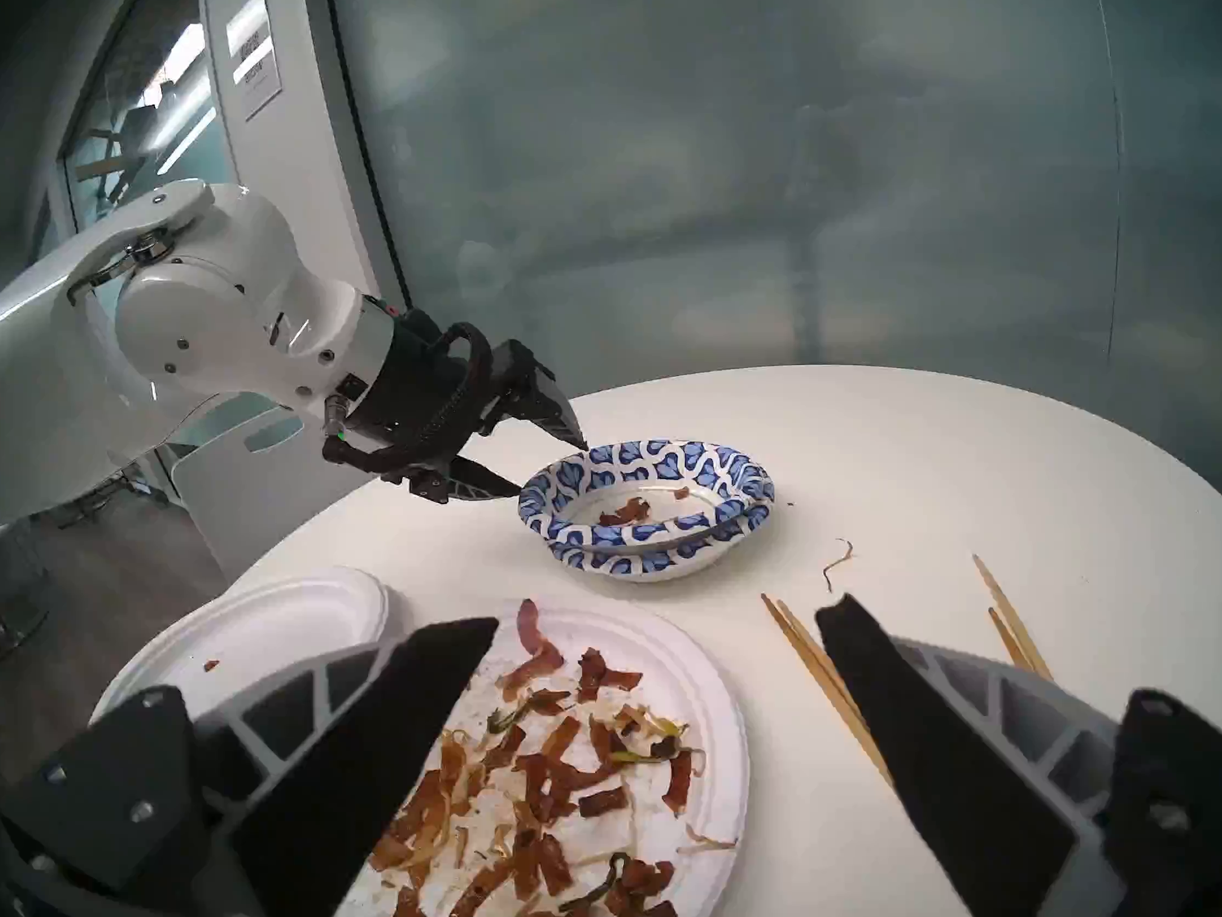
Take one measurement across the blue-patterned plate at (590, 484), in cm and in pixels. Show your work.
Physical size ≈ 19.1 cm
Edge pixels: (519, 511), (770, 479)
Size in pixels = sqrt((770 - 519)^2 + (511 - 479)^2) = 253 px
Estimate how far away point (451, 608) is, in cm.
40.2
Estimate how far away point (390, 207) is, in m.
1.108
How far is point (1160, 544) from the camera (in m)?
0.309
